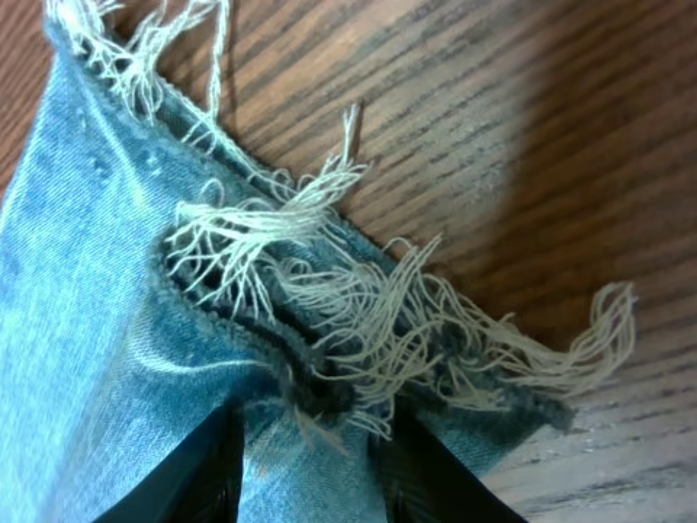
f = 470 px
1. Say the depth of the spot at (x=481, y=193).
8.2 centimeters
2. For this image, determine the depth of the spot at (x=626, y=39).
6.8 centimeters
3. How far does the camera sit from the spot at (x=198, y=252)?
9.5 centimeters
